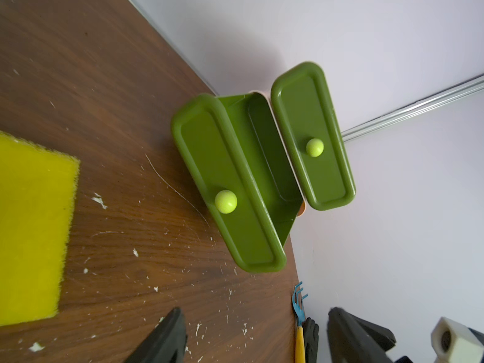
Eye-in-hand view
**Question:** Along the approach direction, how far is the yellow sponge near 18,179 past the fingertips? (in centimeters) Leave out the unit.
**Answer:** 7.0

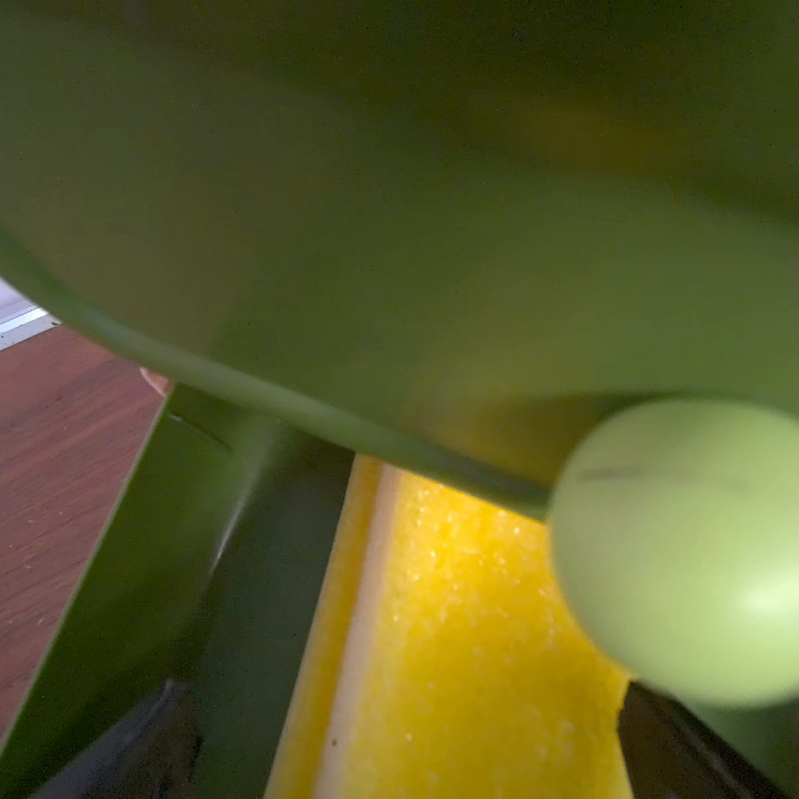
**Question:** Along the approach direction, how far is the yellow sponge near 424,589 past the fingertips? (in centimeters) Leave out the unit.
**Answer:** 1.5

